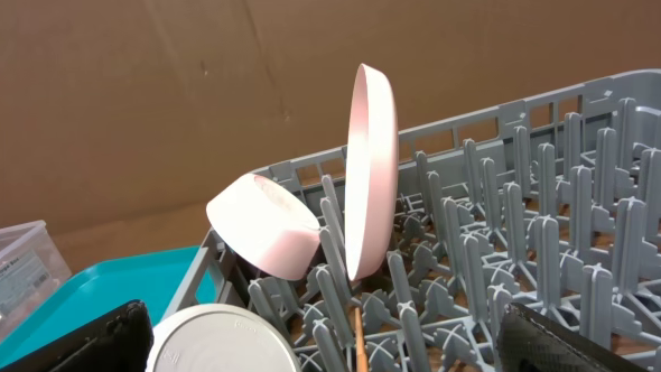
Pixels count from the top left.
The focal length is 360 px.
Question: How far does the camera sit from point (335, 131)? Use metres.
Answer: 0.604 metres.

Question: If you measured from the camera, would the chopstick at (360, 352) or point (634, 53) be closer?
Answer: The chopstick at (360, 352).

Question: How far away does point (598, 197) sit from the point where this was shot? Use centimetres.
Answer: 35.1 centimetres.

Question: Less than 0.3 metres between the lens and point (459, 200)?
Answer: No.

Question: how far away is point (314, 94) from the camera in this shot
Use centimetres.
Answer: 57.8 centimetres.

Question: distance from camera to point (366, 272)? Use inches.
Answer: 10.5 inches.

